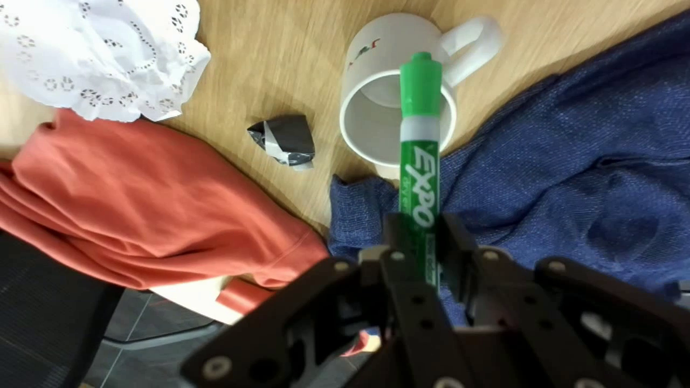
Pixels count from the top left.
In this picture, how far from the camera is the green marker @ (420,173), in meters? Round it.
That's 0.16 meters.
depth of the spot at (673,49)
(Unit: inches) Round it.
Depth: 14 inches.
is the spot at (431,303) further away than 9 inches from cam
No
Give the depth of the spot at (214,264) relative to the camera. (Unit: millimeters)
It's about 538 millimeters away.
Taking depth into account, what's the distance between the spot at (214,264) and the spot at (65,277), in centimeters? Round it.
Somewhere around 74 centimeters.
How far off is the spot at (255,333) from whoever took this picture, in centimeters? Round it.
It's roughly 9 centimeters from the lens.
